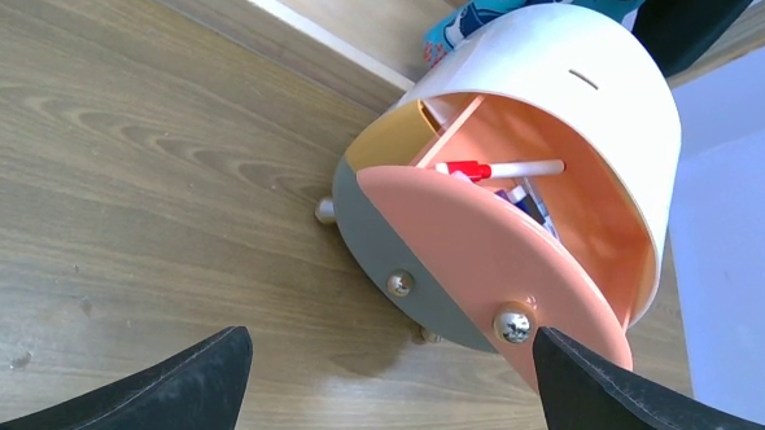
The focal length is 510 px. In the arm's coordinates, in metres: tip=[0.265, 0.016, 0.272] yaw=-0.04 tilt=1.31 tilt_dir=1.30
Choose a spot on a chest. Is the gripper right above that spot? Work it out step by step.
Chest: pixel (577, 78)
Where the gripper would land: (150, 402)
Error right in the image ≈ 0.153 m
Error up in the image ≈ 0.186 m
Image right, in the arm's axes = (cos(yaw), sin(yaw)) = (cos(-0.04), sin(-0.04)) = (0.999, -0.040)
Image up, in the arm's axes = (-sin(yaw), cos(yaw)) = (0.040, 0.999)
Move = error right × image right + error up × image up = 0.153 × (0.999, -0.040) + 0.186 × (0.040, 0.999) = (0.160, 0.180) m
New position = tip + move = (0.265, 0.016) + (0.160, 0.180) = (0.425, 0.196) m
Distance to move = √(0.160² + 0.180²) = 0.241 m
Lined up (within 0.02 m)? 0.241 ≥ 0.02, so no
